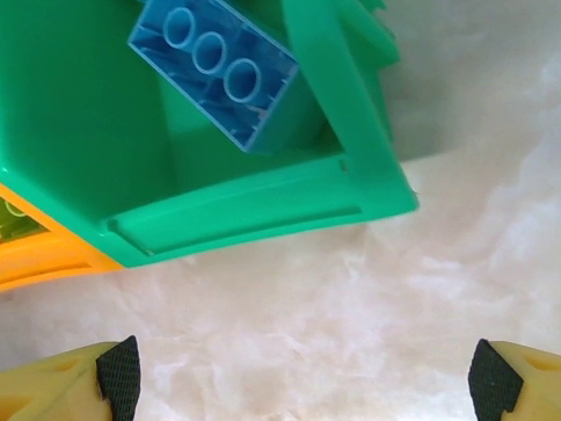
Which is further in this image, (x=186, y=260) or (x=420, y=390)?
(x=186, y=260)

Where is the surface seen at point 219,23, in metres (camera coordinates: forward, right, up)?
(0.144, -0.019, 0.060)

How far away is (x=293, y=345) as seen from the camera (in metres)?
0.192

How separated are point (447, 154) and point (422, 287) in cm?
4.8

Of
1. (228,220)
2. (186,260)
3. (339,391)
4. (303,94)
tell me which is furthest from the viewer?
(186,260)

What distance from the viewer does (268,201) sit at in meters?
0.145

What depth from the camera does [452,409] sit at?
0.162 metres

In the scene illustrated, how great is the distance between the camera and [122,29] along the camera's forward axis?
196 mm

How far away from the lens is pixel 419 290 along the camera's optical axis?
0.164 metres

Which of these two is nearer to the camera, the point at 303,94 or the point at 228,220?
the point at 303,94

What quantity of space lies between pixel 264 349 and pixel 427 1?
15.2 centimetres

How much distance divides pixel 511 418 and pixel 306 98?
0.322 ft

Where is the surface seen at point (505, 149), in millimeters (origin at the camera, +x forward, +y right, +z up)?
(145, 74, 20)

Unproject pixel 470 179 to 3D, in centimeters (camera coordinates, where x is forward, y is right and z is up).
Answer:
(15.2, 6.5, 1.1)

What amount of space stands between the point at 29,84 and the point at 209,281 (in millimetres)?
108

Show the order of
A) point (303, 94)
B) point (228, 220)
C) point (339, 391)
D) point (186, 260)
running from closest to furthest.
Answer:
point (303, 94)
point (228, 220)
point (339, 391)
point (186, 260)

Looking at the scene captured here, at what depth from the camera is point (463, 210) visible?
15.4 cm

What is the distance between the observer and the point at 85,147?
0.170 meters

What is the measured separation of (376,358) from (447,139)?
0.283 ft

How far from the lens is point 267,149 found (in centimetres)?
14.2

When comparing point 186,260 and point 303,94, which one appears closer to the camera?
point 303,94

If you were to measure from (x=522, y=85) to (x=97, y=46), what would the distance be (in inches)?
6.24

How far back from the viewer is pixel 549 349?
0.144 meters
